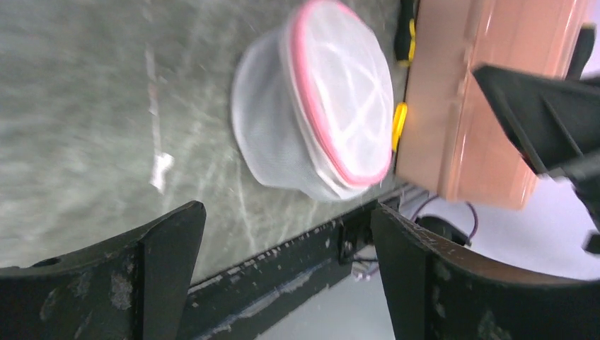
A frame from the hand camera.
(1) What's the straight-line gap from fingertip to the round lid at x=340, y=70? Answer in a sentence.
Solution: The round lid at x=340, y=70 is located 113 mm from the end effector's fingertips.
